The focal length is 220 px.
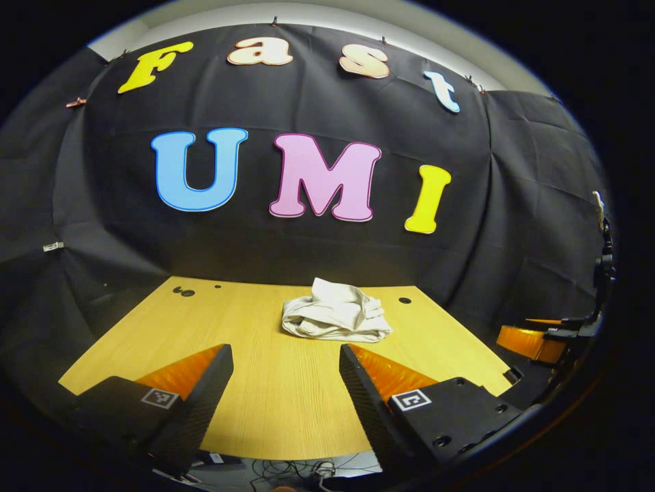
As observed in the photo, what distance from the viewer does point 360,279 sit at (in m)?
0.888

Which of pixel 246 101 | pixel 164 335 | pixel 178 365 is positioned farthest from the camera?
pixel 246 101

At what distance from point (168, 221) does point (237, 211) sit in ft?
0.858

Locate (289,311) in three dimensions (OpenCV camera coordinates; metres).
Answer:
(-0.109, 0.223, 0.621)

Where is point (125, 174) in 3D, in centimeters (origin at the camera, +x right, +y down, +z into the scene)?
(-69.6, -30.3, 48.4)

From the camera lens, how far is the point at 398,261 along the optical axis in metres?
0.885

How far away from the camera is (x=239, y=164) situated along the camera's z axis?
1.929ft

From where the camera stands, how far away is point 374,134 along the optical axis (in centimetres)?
63.7

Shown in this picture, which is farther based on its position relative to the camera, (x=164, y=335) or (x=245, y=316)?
(x=245, y=316)

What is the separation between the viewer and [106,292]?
0.526 meters

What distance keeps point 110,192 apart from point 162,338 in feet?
2.132

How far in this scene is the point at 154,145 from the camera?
1.576 feet

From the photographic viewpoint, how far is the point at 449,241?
2.929ft

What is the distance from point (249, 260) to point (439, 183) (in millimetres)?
806

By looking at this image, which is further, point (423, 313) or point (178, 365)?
point (423, 313)

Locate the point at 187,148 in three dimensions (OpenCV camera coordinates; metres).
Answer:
(-0.425, -0.361, 0.523)

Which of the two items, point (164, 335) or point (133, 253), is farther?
point (133, 253)

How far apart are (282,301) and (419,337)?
0.503 meters

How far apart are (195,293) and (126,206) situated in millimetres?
468

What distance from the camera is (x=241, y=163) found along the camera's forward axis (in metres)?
0.589

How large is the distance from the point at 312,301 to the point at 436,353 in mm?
449

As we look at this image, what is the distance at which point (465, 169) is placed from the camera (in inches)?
29.82

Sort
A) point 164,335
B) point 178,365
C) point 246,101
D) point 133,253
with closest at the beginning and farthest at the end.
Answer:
point 178,365 < point 164,335 < point 246,101 < point 133,253
